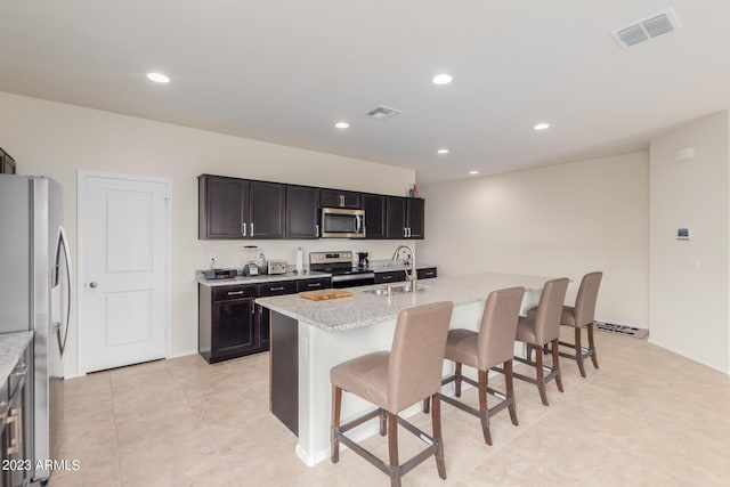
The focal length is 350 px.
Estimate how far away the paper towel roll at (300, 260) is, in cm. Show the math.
Edge pixels: (299, 247), (300, 274)
True size ≈ 38.5 cm
Size in pixels = √((300 − 299)² + (274 − 247)²) = 27 px
Depth = focal length × true size ÷ size in pixels = 350 × 38.5 ÷ 27 = 499.1 cm
